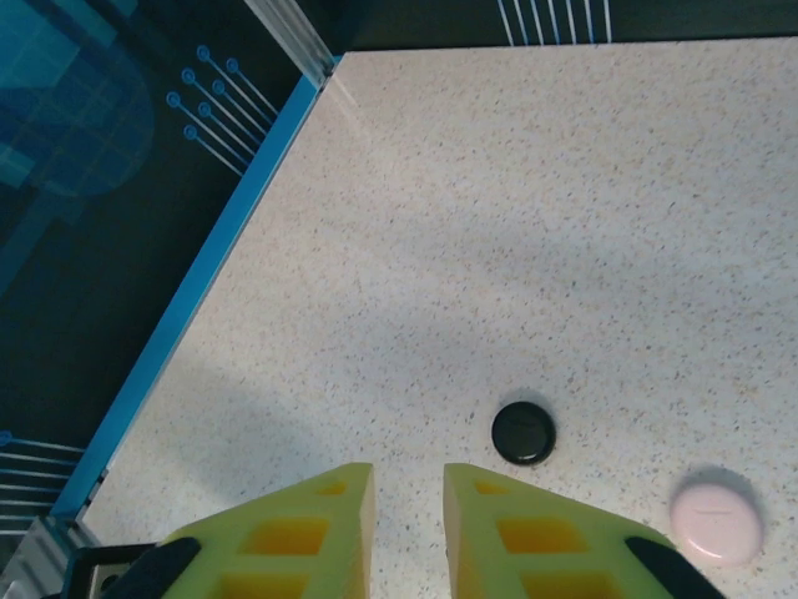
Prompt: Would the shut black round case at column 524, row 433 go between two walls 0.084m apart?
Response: yes

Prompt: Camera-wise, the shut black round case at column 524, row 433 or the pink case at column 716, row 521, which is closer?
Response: Going with the pink case.

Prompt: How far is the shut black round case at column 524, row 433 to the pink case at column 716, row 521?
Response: 0.129m

